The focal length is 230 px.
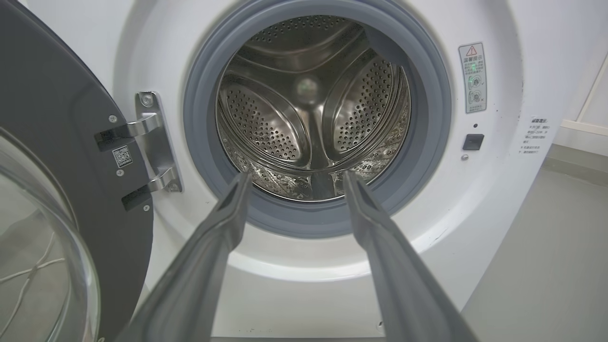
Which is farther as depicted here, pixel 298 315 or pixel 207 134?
pixel 298 315

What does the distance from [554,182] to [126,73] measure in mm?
1624

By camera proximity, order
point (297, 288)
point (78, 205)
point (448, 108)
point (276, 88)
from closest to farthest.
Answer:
point (78, 205) < point (448, 108) < point (297, 288) < point (276, 88)

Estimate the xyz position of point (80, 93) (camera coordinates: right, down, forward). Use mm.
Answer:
(-203, -66, 205)

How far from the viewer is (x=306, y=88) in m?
0.639

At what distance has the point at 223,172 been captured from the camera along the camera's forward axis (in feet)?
1.135

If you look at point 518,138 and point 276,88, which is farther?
point 276,88

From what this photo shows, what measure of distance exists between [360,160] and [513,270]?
560 millimetres

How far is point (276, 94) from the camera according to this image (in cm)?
64.3

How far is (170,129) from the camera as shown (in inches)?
11.93

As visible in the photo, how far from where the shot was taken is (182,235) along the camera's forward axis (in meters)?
0.366

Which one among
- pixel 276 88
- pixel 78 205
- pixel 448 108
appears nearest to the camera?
pixel 78 205

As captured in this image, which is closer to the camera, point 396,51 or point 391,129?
point 396,51

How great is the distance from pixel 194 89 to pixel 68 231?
0.608ft

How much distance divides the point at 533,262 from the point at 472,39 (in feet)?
2.669

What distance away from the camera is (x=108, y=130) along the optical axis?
23.6cm

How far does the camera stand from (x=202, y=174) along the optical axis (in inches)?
13.06

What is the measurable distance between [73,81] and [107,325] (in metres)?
0.266

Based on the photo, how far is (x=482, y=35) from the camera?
245mm

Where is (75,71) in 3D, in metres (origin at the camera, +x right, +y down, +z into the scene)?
(-0.202, -0.083, 0.199)

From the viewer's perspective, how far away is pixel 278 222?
37.6cm

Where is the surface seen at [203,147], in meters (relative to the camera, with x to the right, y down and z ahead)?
(-0.132, -0.024, 0.313)

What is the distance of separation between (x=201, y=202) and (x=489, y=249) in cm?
47.1
